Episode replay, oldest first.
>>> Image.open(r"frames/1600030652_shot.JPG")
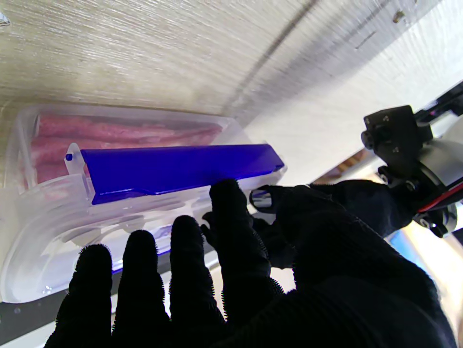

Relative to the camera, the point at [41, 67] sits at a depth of 4.7 in.
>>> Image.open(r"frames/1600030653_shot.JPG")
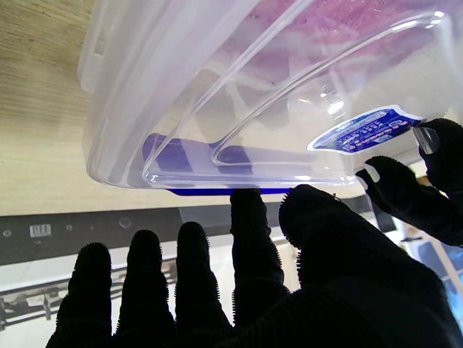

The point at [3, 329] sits 11.1 in from the camera.
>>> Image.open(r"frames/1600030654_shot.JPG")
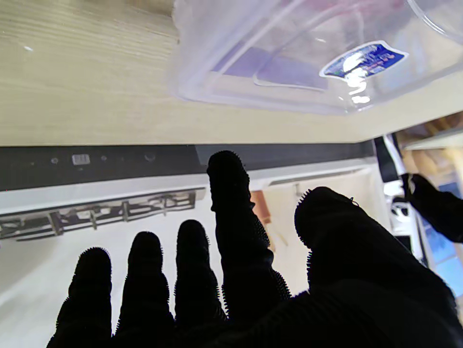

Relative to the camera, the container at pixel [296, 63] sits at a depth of 5.8 in.
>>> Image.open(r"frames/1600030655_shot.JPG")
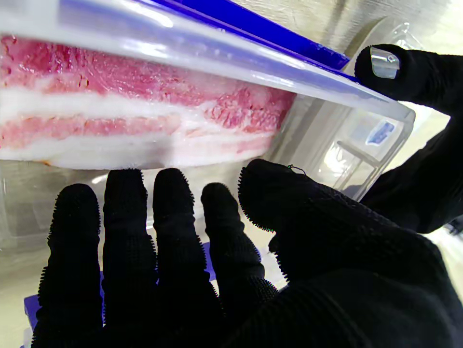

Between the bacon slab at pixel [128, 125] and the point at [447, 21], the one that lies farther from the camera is the point at [447, 21].
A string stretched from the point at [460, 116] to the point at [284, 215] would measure 4.8 in.
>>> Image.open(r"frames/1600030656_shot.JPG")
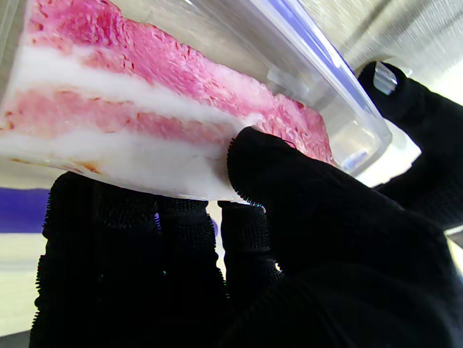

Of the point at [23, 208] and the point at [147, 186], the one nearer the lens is the point at [147, 186].
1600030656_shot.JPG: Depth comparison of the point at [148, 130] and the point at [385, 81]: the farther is the point at [385, 81].
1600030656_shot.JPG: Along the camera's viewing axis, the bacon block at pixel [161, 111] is 3.5 in out.
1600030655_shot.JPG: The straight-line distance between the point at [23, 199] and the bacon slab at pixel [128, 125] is 2.4 in.
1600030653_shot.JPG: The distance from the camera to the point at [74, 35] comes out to 4.6 in.
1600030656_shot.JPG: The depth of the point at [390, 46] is 8.0 in.
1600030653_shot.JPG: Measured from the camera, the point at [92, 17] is 4.4 in away.
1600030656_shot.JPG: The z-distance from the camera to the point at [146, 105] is 3.4 in.
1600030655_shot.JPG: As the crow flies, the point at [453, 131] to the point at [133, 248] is 6.7 in.
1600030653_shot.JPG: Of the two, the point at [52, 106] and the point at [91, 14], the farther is the point at [52, 106].
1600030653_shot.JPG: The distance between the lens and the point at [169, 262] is 17.5 in.
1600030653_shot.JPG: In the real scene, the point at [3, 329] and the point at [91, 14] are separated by 14.5 in, point to point.
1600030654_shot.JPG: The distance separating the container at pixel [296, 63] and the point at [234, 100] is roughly 1.7 in.
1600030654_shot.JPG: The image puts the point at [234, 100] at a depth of 6.8 in.
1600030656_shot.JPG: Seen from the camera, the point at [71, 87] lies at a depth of 3.0 in.
